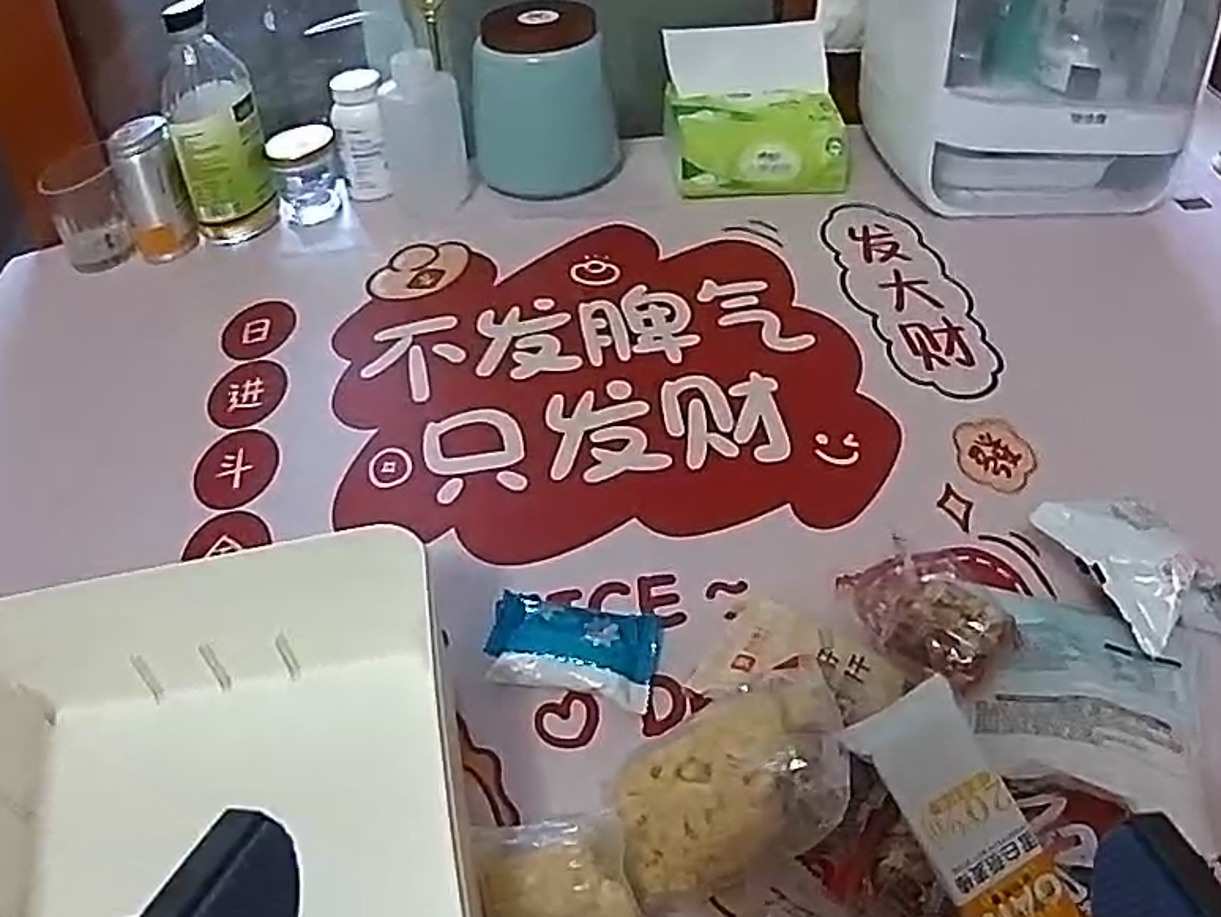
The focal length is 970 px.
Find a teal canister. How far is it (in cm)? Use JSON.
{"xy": [545, 131], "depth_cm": 66.1}
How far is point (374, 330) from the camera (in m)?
0.607
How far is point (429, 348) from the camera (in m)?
0.595
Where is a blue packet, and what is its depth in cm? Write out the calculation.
Pixel: (545, 644)
Edges: (490, 629), (655, 666)
Span in the image = √((655 - 490)² + (666 - 629)²) = 169 px
True span ≈ 7.8 cm
Depth = focal length · true span / span in the image = 970 · 7.8 / 169 = 44.8 cm
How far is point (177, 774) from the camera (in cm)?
40.5
